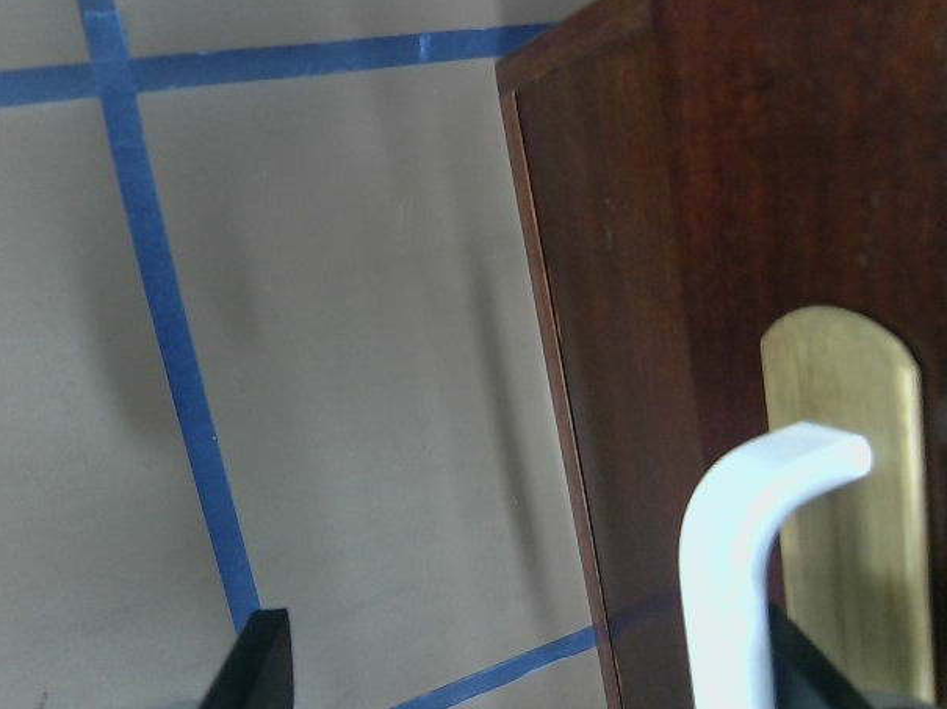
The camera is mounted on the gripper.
In the wrist camera image, what side-to-side and up-down translation aligns the tool tip with the white curved handle? Answer in centimeters. Use a full sentence. -> Move the gripper 4.7 cm to the right and 3.8 cm up.
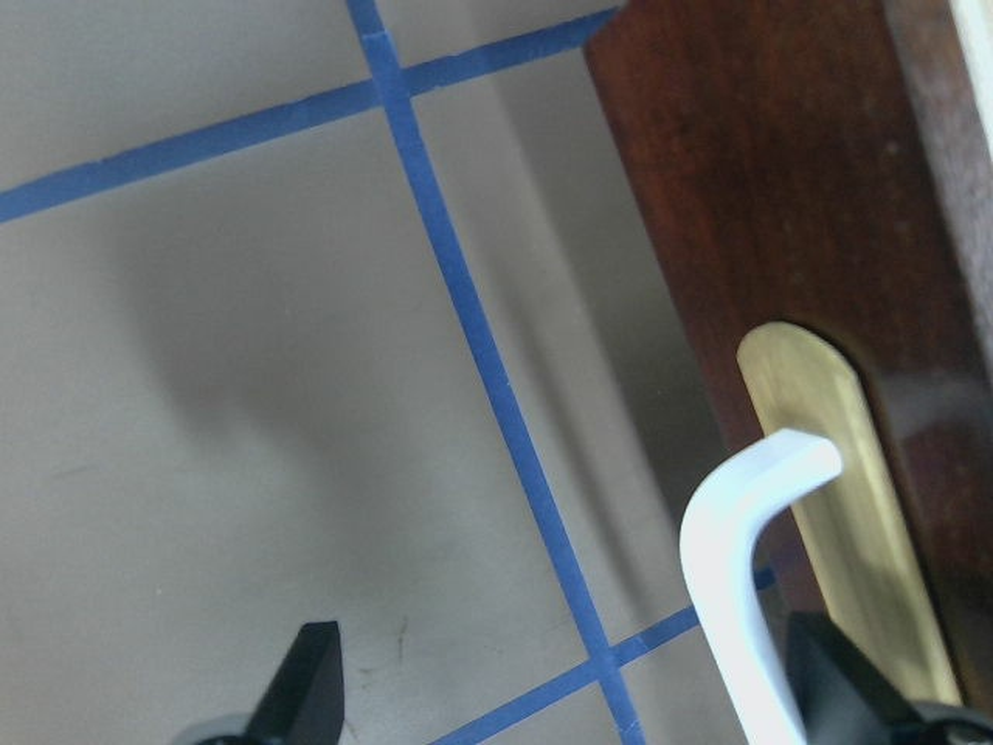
In the wrist camera image, what side-to-side and up-down translation aligns the tool tip with the white curved handle? Answer in centimeters. Use a full sentence. -> Move the gripper 4.5 cm to the right and 4.1 cm up.
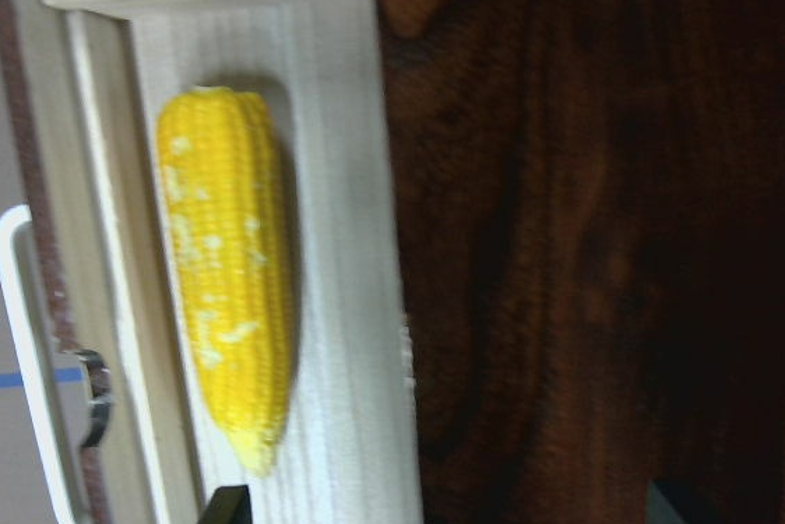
In the wrist camera image, what side-to-side and up-down translation aligns the tool tip with the white curved handle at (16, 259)? Answer in centimeters. Use a full sentence. -> Move the gripper 17.5 cm to the left and 4.7 cm up.
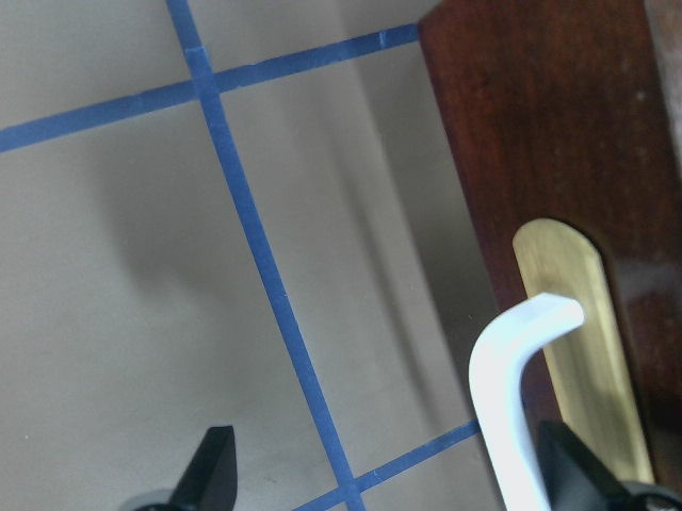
In the wrist camera image, what side-to-side and up-down translation aligns the tool tip with the white curved handle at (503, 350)? Answer in centimeters. Use a full sentence. -> Move the gripper 3.5 cm to the right and 3.1 cm up.
